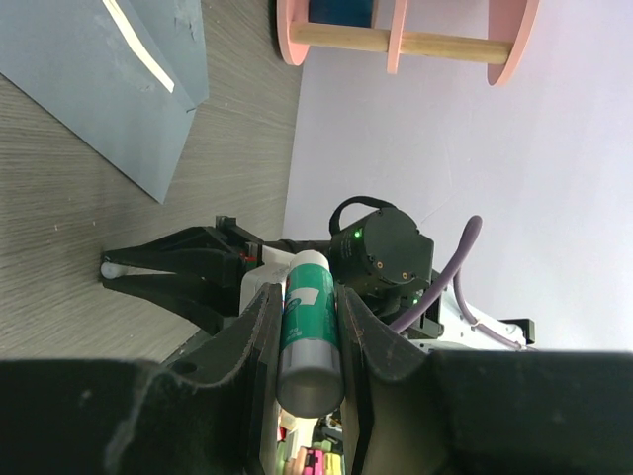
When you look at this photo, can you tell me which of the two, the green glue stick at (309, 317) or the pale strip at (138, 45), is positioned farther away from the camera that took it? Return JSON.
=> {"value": "pale strip"}
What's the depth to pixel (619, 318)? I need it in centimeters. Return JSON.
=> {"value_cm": 83.2}
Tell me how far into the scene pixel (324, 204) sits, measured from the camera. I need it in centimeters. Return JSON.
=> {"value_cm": 89.2}
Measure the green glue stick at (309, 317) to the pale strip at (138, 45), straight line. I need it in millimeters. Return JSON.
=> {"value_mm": 284}
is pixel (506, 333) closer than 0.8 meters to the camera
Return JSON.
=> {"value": true}
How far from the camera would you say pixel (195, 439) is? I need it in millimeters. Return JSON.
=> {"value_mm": 51}
